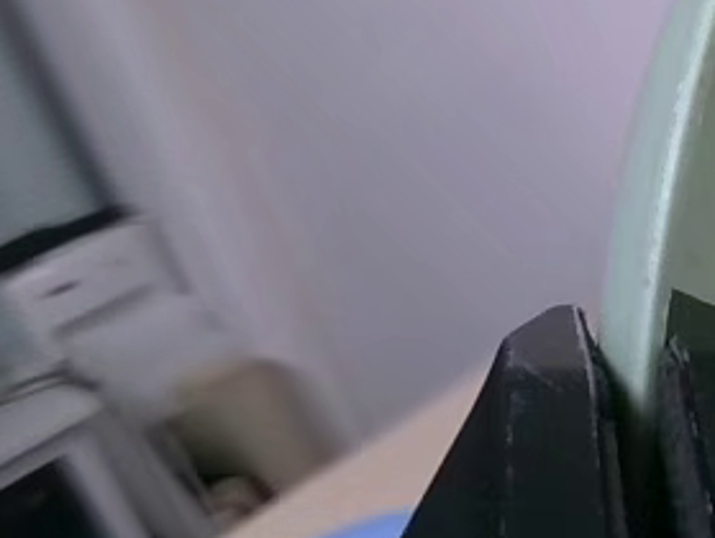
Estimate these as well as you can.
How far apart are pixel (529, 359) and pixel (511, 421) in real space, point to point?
around 0.6 cm
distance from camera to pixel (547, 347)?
around 7.6 cm
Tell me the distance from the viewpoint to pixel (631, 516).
around 7.5 cm
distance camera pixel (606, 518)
around 6.3 cm
